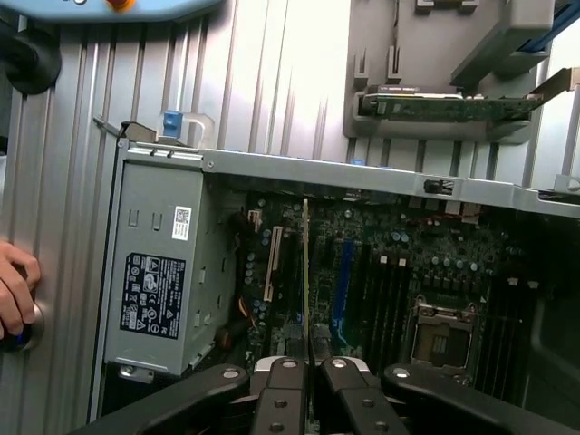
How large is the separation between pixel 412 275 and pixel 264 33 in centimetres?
33.3

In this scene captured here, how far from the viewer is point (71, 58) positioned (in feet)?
1.508

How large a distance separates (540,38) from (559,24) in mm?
28

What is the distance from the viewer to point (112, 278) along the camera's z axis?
0.286 meters

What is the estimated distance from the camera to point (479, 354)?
15.34 inches

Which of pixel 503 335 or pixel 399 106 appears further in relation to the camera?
pixel 503 335

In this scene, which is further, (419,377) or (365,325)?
(365,325)

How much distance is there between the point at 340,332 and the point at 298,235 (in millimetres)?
118

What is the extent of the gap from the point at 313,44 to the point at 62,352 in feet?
1.674

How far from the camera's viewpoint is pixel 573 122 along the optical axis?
391 mm

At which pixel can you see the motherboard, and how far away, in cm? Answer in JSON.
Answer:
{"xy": [408, 255], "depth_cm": 39.5}

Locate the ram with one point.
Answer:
(307, 263)

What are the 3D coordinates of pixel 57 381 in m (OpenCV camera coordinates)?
(-0.310, 0.215, 0.473)

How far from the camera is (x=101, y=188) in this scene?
1.508 ft

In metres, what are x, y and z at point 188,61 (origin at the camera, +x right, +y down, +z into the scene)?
(-0.124, -0.199, 0.440)

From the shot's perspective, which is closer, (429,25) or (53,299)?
(429,25)

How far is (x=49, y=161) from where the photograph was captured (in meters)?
0.468

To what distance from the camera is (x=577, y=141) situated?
1.281 feet

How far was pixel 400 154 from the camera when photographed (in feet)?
1.360
